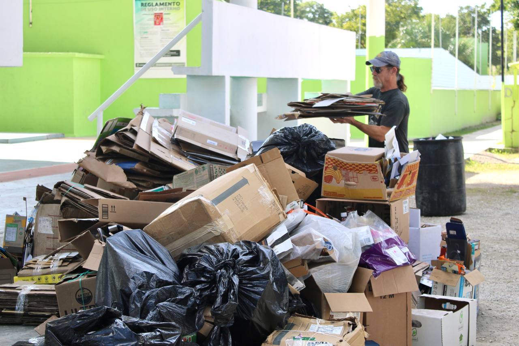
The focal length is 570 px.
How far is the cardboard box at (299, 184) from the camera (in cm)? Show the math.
Opposite edges: (285, 163), (316, 188)
Real size ≈ 32.1 cm
Apparent size = √((316 − 285)² + (188 − 163)²) = 40 px
Distance = focal length × real size / apparent size = 570 × 32.1 / 40 = 457.4 cm
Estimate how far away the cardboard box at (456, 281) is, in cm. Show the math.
Opposite edges: (429, 277), (484, 279)
Real size ≈ 38.1 cm
Apparent size = √((484 − 429)² + (279 − 277)²) = 55 px
Distance = focal length × real size / apparent size = 570 × 38.1 / 55 = 394.9 cm
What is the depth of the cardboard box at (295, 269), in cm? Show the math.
Opposite edges: (283, 265), (307, 265)
Real size ≈ 14.1 cm
Apparent size = 307 − 283 = 24 px
Distance = focal length × real size / apparent size = 570 × 14.1 / 24 = 334.9 cm
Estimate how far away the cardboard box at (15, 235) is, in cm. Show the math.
Opposite edges: (17, 214), (12, 255)
Real size ≈ 32.8 cm
Apparent size = √((17 − 12)² + (255 − 214)²) = 41 px
Distance = focal length × real size / apparent size = 570 × 32.8 / 41 = 456.0 cm
